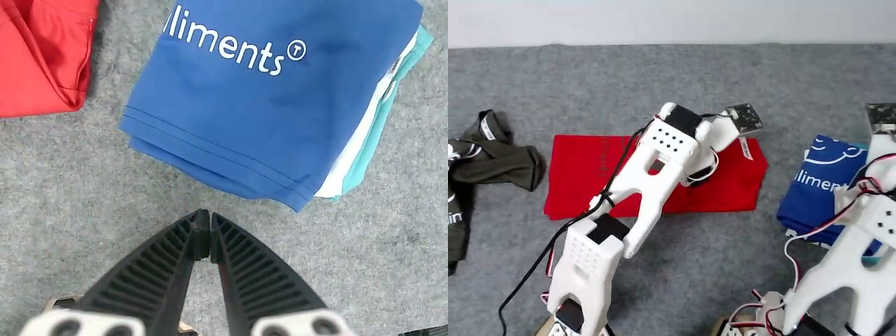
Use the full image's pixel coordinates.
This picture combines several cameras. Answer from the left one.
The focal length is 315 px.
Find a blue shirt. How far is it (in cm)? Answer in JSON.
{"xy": [280, 105], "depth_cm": 20.7}
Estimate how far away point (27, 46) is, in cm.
20.7
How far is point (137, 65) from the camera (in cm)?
24.0
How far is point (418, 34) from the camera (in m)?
0.237
